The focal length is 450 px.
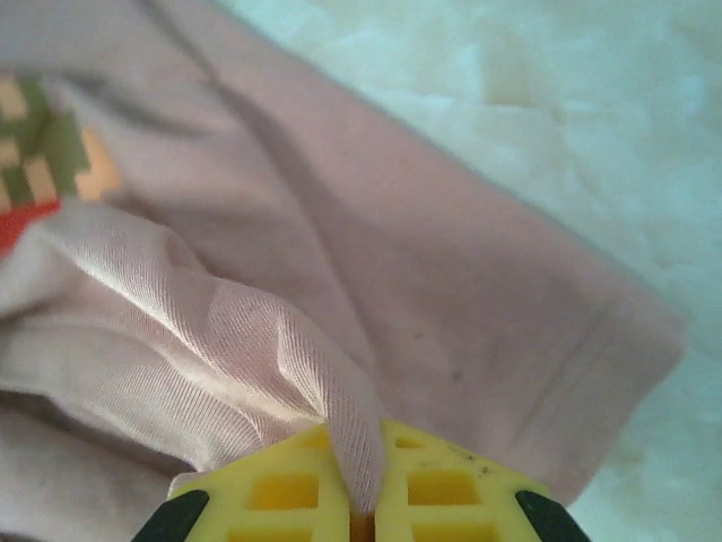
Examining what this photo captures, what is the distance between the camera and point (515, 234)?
16.9 centimetres

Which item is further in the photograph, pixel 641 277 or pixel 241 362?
pixel 641 277

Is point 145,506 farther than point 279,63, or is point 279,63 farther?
point 279,63

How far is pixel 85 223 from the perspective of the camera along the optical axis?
116 mm

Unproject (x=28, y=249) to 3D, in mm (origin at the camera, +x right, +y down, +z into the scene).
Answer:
(-94, -6, 124)

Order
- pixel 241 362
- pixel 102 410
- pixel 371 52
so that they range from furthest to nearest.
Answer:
pixel 371 52, pixel 102 410, pixel 241 362

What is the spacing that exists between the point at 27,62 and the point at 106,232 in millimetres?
132

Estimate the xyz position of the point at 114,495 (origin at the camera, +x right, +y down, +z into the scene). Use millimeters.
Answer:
(-76, 69, 134)

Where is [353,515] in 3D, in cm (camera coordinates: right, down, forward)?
(-0.1, 3.5, 6.3)

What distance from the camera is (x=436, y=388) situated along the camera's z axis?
163mm

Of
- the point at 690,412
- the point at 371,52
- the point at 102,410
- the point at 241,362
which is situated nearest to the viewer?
the point at 241,362

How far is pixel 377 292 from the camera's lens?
0.169 meters

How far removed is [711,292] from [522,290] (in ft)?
0.224

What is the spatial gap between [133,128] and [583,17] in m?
0.183

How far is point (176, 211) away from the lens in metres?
0.159

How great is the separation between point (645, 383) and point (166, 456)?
0.168 metres

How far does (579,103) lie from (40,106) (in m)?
0.207

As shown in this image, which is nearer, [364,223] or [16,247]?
[16,247]

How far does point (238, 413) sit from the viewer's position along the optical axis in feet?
0.365

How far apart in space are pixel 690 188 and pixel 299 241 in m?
0.149

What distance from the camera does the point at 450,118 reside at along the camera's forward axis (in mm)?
178

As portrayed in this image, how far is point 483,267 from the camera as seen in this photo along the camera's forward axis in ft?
0.552

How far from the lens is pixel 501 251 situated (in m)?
0.169
